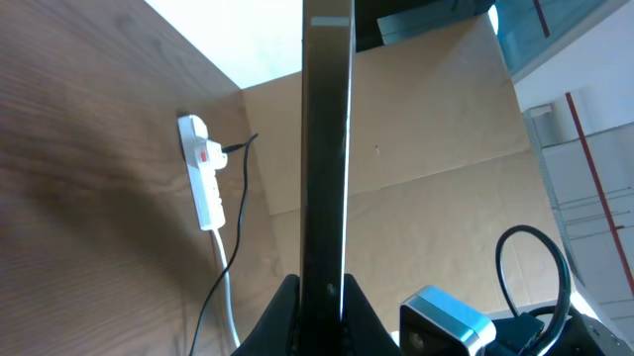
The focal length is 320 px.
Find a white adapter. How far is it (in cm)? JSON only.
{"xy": [205, 158], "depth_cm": 53.9}
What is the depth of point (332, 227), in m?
0.071
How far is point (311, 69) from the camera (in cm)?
6.7
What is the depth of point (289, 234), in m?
0.980
